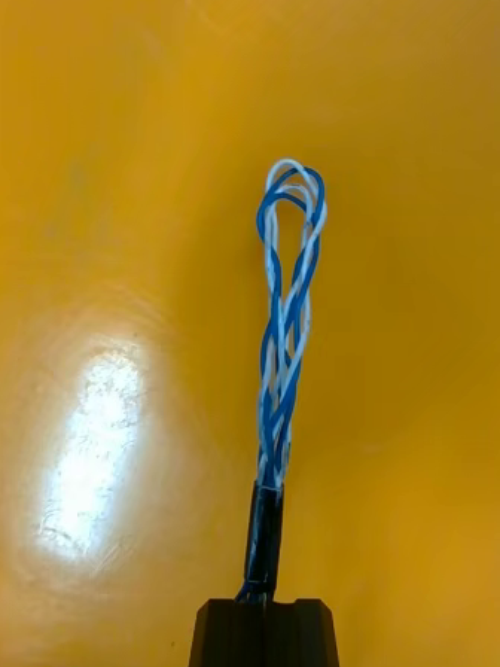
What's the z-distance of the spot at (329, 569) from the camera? The camera is 5.6 inches from the spot at (329, 569).
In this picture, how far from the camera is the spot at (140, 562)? Depth: 5.7 inches.
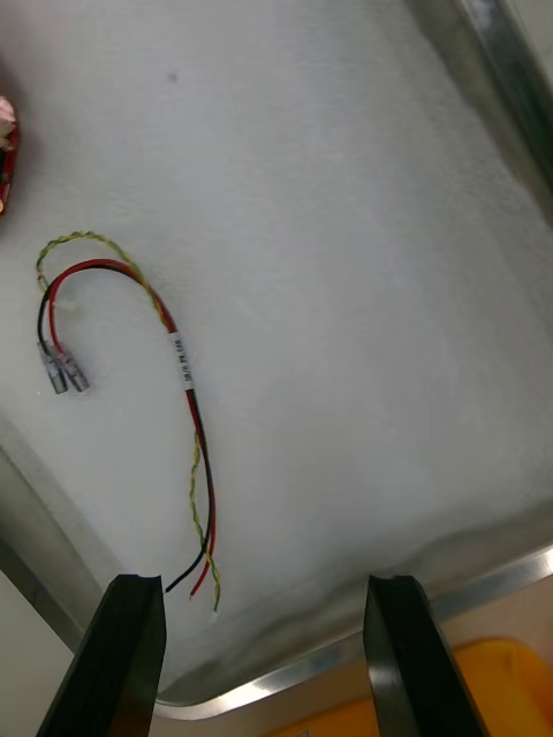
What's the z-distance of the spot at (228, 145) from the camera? The camera is 6.5 inches from the spot at (228, 145).
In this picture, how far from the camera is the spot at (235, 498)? Depth: 7.7 inches.
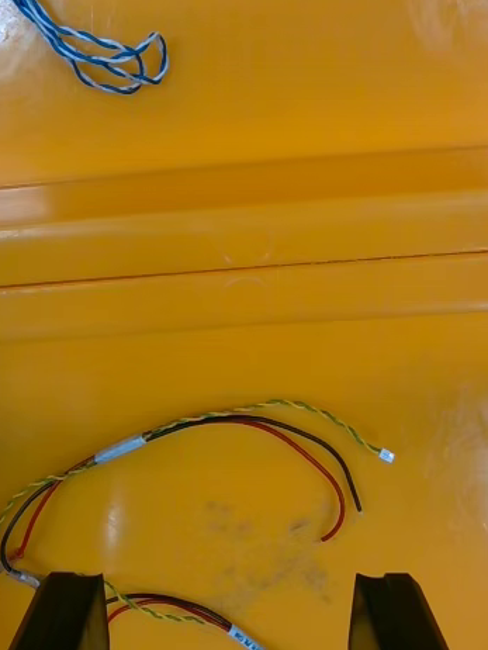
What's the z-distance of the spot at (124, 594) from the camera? The camera is 9.9 inches from the spot at (124, 594).
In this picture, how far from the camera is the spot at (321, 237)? Depth: 5.1 inches.
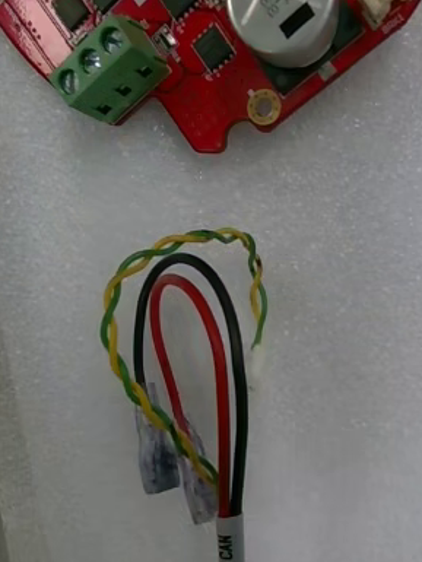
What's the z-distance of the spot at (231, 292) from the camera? The camera is 4.6 inches from the spot at (231, 292).
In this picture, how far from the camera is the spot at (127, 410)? Depth: 4.8 inches.
